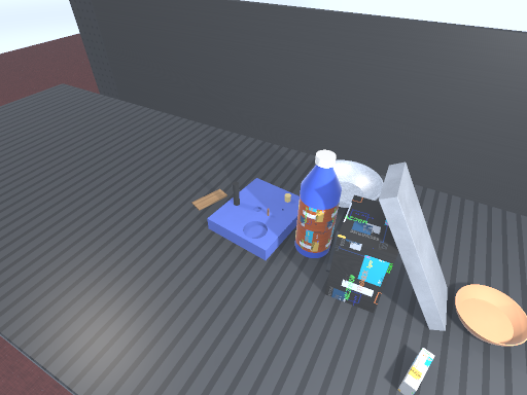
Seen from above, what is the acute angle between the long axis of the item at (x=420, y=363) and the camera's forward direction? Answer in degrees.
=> Approximately 43 degrees.
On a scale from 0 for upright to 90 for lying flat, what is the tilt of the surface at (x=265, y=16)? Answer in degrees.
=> Approximately 0 degrees.
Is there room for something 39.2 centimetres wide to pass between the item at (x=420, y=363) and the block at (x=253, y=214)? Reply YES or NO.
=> NO.
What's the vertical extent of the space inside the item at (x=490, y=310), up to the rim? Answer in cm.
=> Approximately 2.1 centimetres.
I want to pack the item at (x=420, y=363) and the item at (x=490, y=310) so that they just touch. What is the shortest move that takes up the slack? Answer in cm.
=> Approximately 8.1 centimetres.
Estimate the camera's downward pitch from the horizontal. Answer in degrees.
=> Approximately 40 degrees.
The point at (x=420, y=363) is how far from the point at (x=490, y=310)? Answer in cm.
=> Approximately 18.1 centimetres.
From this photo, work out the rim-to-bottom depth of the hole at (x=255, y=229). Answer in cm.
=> Approximately 1.0 centimetres.
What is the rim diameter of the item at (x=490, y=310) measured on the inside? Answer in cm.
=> Approximately 9.6 centimetres.
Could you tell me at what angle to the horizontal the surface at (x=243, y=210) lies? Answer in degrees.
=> Approximately 1 degree.
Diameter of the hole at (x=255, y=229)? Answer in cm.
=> Approximately 4.5 centimetres.
